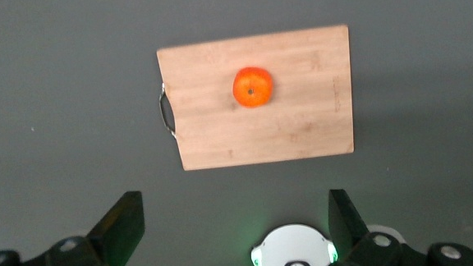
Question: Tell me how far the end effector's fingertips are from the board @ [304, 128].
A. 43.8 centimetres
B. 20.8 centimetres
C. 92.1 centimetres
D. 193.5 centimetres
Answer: A

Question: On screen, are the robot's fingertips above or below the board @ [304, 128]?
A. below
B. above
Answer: A

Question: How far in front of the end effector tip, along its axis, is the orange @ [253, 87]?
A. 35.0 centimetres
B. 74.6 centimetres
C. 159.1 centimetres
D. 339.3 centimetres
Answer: A

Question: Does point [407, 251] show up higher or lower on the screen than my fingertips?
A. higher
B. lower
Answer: B

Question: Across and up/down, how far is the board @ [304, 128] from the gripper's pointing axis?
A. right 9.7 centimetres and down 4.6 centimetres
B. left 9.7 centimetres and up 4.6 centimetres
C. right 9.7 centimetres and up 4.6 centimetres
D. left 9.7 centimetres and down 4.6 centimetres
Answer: A

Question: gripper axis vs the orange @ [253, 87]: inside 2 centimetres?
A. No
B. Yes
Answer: A

